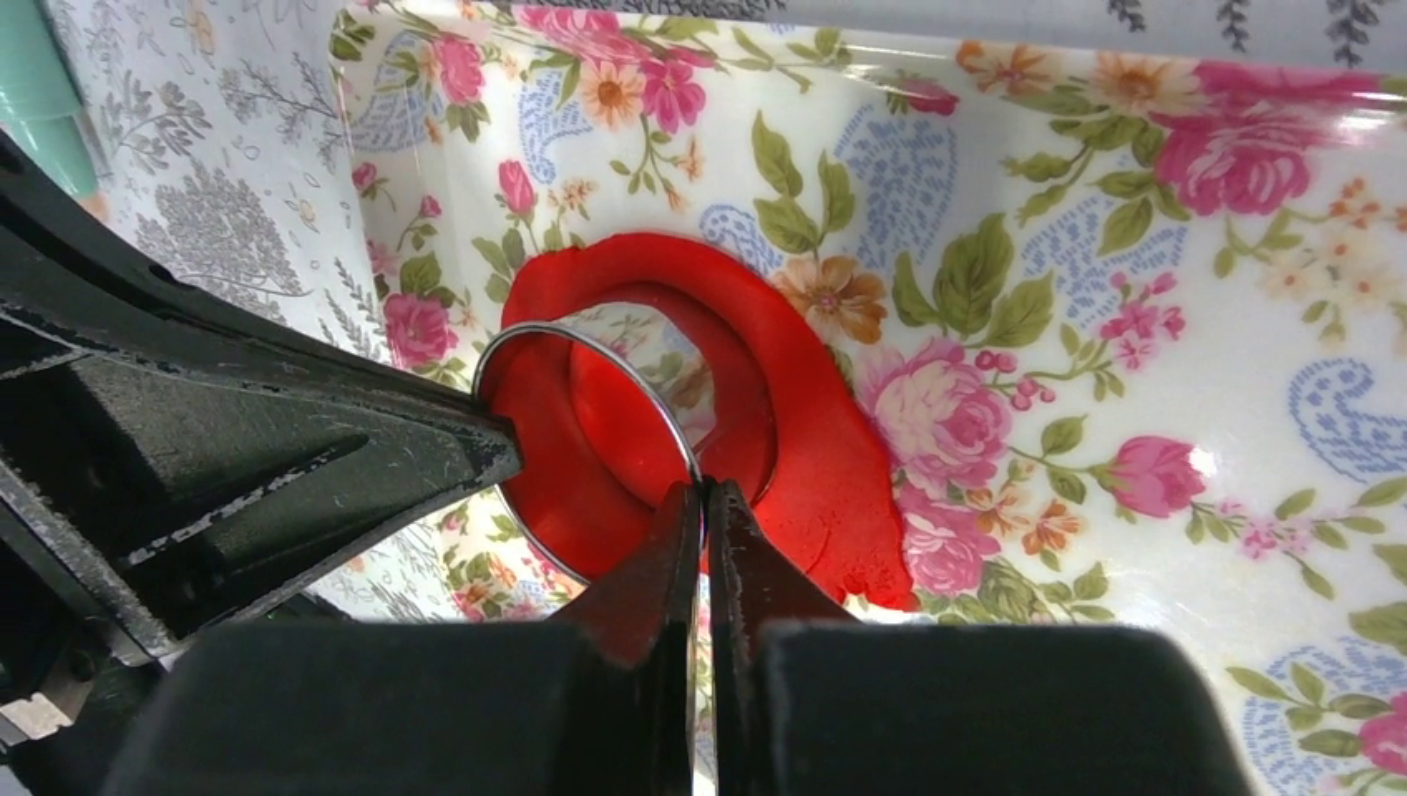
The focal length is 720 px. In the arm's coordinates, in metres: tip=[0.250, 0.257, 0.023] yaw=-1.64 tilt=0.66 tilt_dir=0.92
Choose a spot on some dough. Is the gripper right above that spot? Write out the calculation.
Dough: at (830, 448)
Where the gripper would land: (752, 452)
Error right in the picture ≈ 0.015 m
Error up in the picture ≈ 0.002 m
Picture right, in the arm's axes = (cos(yaw), sin(yaw)) = (cos(-1.64), sin(-1.64)) = (-0.069, -0.998)
Picture up, in the arm's axes = (-sin(yaw), cos(yaw)) = (0.998, -0.069)
Move = error right × picture right + error up × picture up = 0.015 × (-0.069, -0.998) + 0.002 × (0.998, -0.069) = (0.001, -0.015) m
New position = tip + move = (0.250, 0.257) + (0.001, -0.015) = (0.251, 0.242) m
Length of the move = √(0.001² + (-0.015)²) = 0.015 m
Lined up (within 0.02 m)? 0.015 < 0.02, so yes
